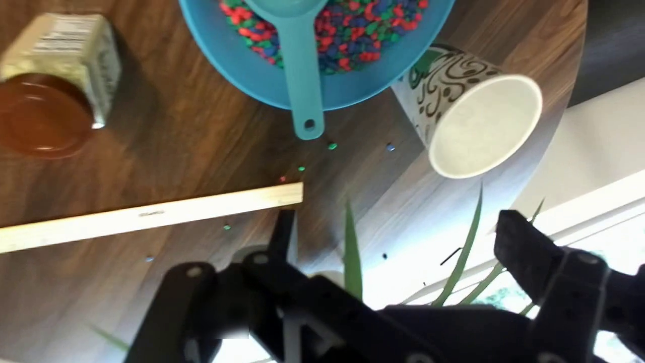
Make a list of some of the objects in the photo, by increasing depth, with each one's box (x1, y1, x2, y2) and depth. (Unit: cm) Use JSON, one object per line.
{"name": "jar with brown lid", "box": [0, 14, 121, 158], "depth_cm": 19.0}
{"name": "teal plastic scoop", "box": [245, 0, 327, 140], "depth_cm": 22.5}
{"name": "blue bowl", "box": [179, 0, 455, 110], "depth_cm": 24.2}
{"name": "small colored pebble", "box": [218, 0, 429, 75], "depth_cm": 27.0}
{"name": "patterned paper cup", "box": [392, 44, 542, 178], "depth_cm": 31.8}
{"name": "wooden ruler", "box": [0, 183, 303, 253], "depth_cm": 36.8}
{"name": "green plant leaf", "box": [90, 324, 130, 352], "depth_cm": 50.0}

